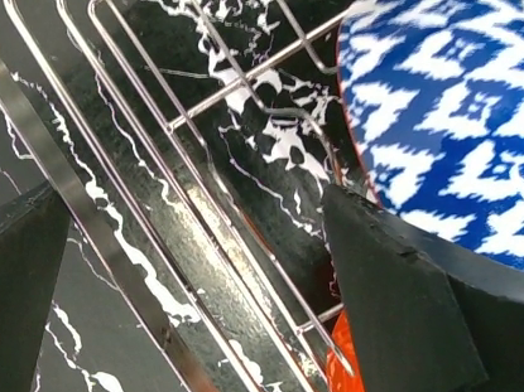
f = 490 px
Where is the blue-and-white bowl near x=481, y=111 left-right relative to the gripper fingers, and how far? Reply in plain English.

It's 0.066 m to the right.

